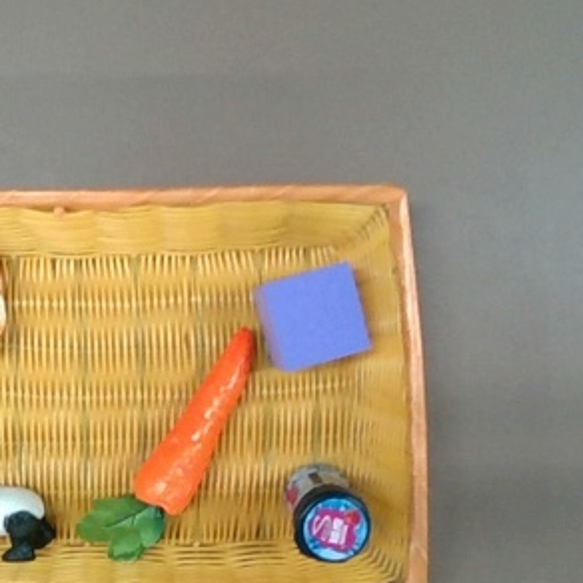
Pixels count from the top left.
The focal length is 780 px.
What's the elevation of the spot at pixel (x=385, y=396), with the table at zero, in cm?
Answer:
roughly 4.3 cm
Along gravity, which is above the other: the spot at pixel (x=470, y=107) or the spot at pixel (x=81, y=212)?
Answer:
the spot at pixel (x=81, y=212)
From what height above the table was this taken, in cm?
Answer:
roughly 57.7 cm
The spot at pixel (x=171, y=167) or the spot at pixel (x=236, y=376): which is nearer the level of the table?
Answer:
the spot at pixel (x=171, y=167)
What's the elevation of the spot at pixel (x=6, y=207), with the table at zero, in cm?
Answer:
roughly 6.1 cm
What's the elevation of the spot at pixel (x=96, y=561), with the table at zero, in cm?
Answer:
roughly 1.8 cm
